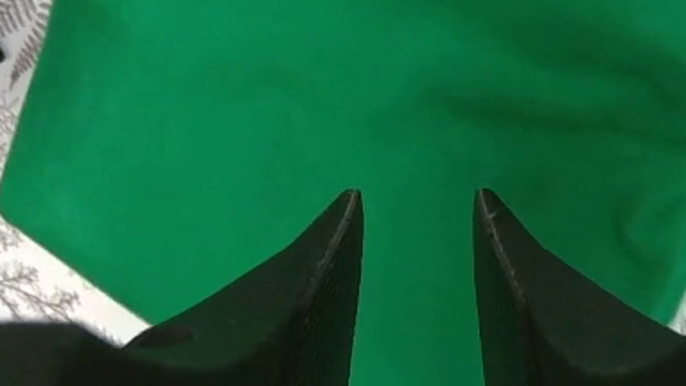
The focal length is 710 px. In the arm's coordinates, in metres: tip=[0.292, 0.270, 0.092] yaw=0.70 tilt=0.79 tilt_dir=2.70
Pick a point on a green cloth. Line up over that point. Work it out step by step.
Green cloth: at (316, 2)
Where the gripper would land: (483, 158)
Gap right in the picture ~ -0.050 m
Gap up in the picture ~ 0.042 m
Picture right, in the arm's axes = (cos(yaw), sin(yaw)) = (cos(0.70), sin(0.70)) = (0.765, 0.644)
Picture up, in the arm's axes = (-sin(yaw), cos(yaw)) = (-0.644, 0.765)
Move = gap right * picture right + gap up * picture up = -0.050 * (0.765, 0.644) + 0.042 * (-0.644, 0.765) = (-0.065, 0.000) m
Goal = tip + move = (0.292, 0.270) + (-0.065, 0.000) = (0.227, 0.270) m
Length of the move = sqrt((-0.065)**2 + 0.000**2) = 0.065 m
Lined up already (within 0.02 m)? 0.065 >= 0.02, so no
